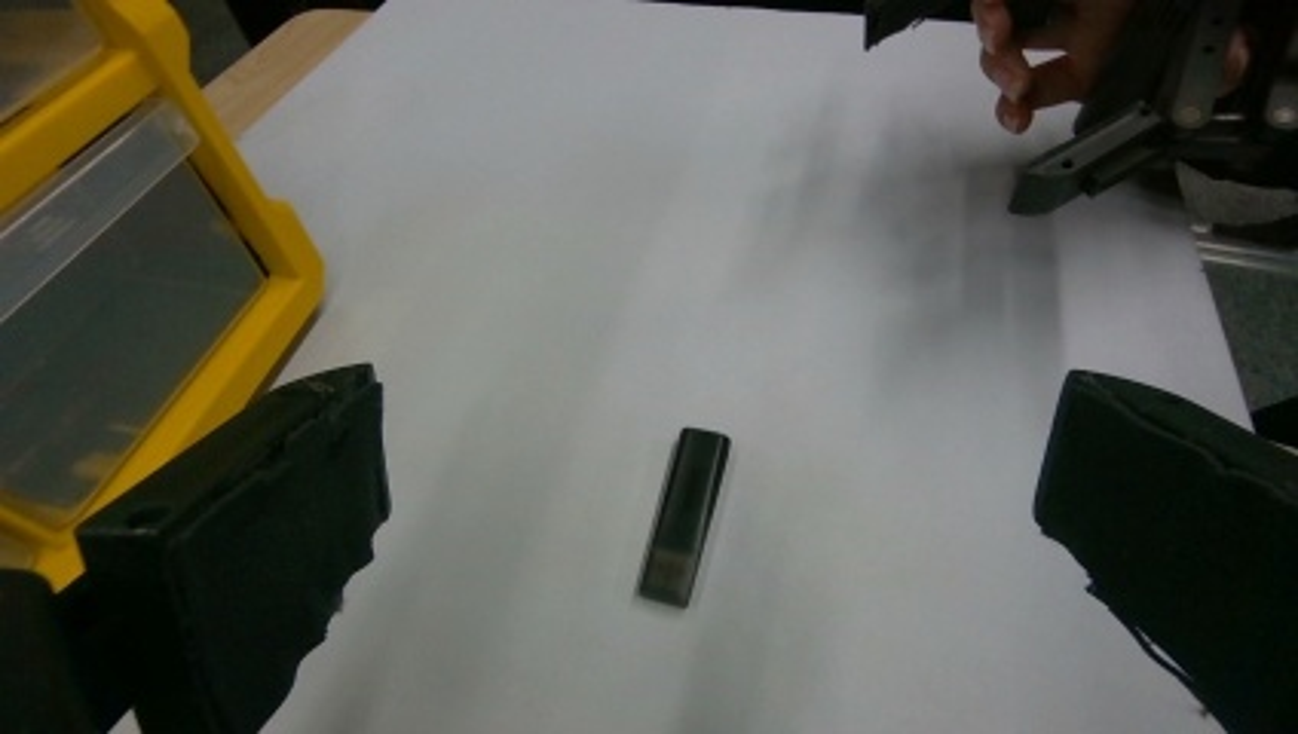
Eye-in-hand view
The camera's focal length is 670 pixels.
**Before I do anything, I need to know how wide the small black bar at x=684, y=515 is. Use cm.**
1.6 cm

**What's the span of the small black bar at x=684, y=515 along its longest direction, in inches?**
2.4 in

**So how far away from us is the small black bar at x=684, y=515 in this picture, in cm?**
21.8 cm

